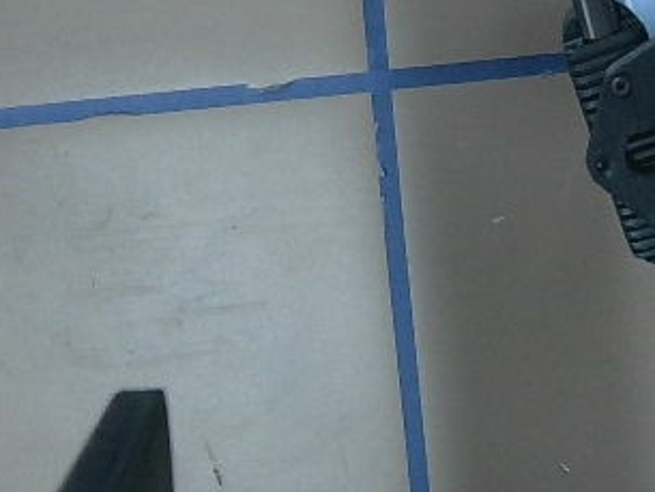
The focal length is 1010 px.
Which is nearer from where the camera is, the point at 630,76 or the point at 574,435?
the point at 630,76

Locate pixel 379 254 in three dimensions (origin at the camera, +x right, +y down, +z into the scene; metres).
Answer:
(0.026, 0.004, 0.496)

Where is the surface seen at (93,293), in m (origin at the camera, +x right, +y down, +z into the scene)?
(-0.115, 0.023, 0.511)

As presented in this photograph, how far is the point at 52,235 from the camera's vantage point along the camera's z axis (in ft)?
1.657

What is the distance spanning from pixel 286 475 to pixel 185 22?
234 millimetres

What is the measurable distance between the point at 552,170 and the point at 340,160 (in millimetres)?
103

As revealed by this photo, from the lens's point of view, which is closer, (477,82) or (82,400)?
(477,82)

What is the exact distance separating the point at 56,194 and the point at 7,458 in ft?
0.462

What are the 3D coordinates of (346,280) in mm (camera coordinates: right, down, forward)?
(10, 17, 501)

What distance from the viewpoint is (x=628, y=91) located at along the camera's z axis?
288 millimetres

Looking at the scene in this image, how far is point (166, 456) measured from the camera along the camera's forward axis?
5.82 inches

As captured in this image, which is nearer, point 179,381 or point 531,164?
point 531,164

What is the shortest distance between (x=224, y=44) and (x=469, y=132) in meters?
0.124

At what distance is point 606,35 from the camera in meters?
0.318

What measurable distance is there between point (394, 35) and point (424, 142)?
54 millimetres

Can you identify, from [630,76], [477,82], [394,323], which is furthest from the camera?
[394,323]

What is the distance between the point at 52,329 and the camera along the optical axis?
1.694 feet

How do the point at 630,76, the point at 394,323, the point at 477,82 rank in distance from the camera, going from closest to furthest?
1. the point at 630,76
2. the point at 477,82
3. the point at 394,323

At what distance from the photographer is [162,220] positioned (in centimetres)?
50.0

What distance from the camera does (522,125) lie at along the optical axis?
1.564ft

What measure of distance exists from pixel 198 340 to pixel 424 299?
0.114 m

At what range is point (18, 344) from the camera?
520mm

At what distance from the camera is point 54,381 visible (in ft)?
1.716
